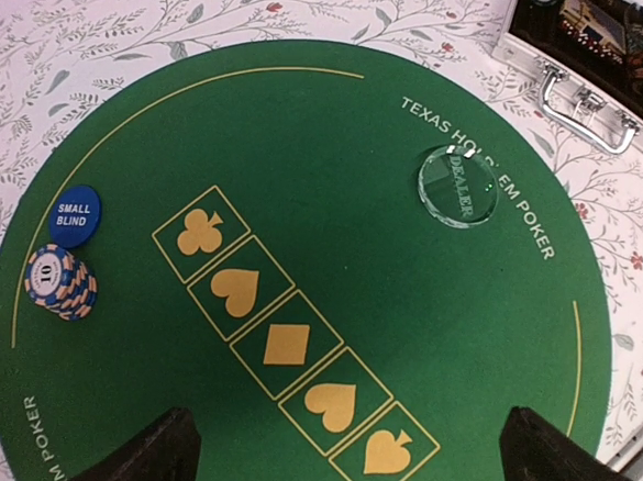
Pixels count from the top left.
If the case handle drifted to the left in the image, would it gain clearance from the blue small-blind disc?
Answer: No
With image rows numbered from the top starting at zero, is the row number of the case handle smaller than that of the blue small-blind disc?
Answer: Yes
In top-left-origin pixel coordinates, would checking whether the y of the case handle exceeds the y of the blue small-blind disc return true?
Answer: No
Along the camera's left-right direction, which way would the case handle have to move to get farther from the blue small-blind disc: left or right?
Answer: Right
